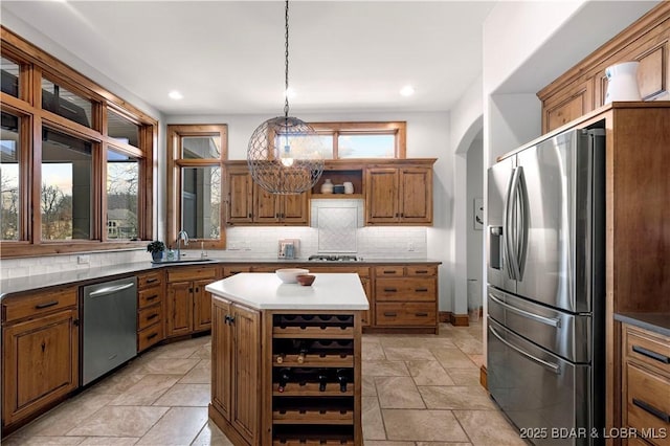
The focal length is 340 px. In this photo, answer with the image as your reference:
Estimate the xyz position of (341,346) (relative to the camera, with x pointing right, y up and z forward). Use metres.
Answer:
(0.04, -0.72, 1.98)

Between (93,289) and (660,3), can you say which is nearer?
(660,3)

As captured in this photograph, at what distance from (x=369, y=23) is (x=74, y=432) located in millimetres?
3828

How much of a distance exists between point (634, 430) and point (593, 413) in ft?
0.78

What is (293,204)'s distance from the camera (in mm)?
4938

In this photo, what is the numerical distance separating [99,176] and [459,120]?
4.59m

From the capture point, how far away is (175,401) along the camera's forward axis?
2.73 metres

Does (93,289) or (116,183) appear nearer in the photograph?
(93,289)

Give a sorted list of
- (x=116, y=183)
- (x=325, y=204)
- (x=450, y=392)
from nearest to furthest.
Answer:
(x=450, y=392), (x=116, y=183), (x=325, y=204)

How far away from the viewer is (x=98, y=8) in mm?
2744

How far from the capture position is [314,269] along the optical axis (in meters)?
4.52

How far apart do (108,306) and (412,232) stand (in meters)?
3.91

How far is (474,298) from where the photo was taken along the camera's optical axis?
576 cm

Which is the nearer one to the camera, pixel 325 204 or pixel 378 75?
pixel 378 75

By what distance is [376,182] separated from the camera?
15.9 ft

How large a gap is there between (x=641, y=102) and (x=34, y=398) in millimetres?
4088

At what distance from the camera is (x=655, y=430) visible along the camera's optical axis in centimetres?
139

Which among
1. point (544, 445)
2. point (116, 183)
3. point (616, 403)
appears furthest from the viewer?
point (116, 183)

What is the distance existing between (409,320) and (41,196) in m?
4.29

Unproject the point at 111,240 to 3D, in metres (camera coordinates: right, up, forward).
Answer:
(-2.73, -0.21, 4.13)

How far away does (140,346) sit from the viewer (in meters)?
3.61

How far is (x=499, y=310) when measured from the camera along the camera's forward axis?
2537 millimetres

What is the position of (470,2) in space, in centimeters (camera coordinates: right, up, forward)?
(107, 174, 266)
